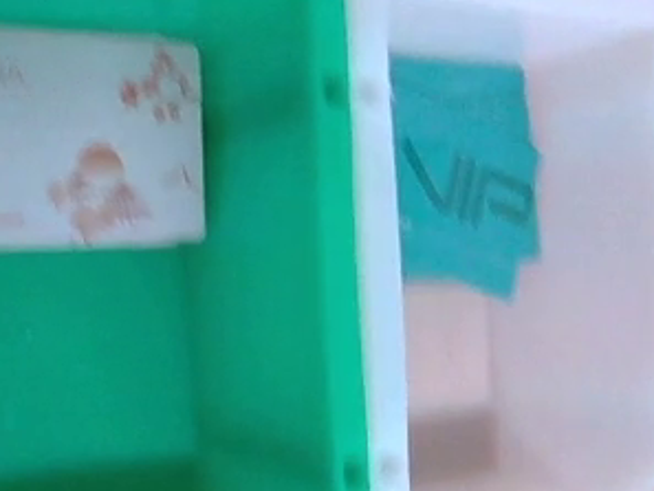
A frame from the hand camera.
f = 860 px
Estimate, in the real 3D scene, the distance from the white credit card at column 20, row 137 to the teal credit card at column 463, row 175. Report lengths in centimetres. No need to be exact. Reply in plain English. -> Close to 14 cm.
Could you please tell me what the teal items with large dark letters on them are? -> They look like a small pile of VIP cards.
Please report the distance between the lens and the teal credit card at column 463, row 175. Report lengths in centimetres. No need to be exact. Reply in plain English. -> The camera is 28 cm from the teal credit card at column 463, row 175.
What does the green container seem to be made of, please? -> Plastic
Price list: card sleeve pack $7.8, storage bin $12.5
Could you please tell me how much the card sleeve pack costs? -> $7.8
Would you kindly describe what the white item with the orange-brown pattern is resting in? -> It is lying inside a bright green bin or tray.
